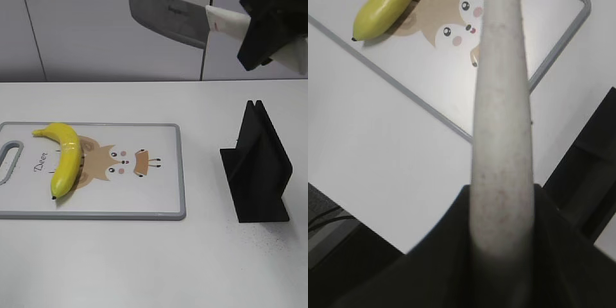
Query: What is the depth value of the cleaver near (500, 115)?
Result: 3.4 in
Query: what in-plane offset gets the end effector aligned with the cleaver near (500, 115) in the wrist cam view
Result: Left 0.0 in; up 1.7 in
Query: Sideways, where's the plastic banana near (378, 17) compared to the fingertips?
Result: Left 5.5 in
